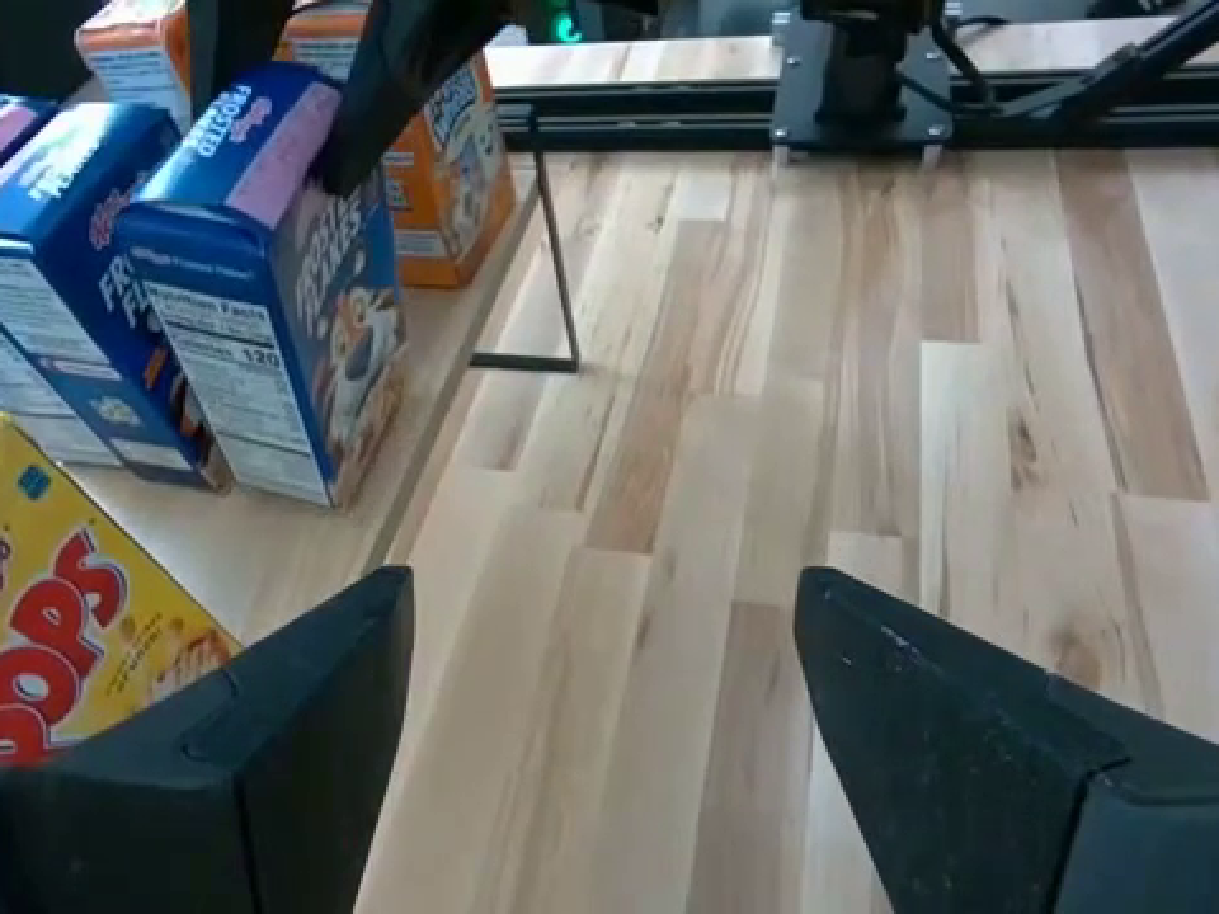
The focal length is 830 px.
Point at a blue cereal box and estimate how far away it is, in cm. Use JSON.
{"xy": [262, 255], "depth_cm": 20.0}
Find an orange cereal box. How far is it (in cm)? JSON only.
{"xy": [448, 173], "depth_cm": 33.6}
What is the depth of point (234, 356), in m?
0.232
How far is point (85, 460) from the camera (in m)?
0.333
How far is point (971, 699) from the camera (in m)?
0.070
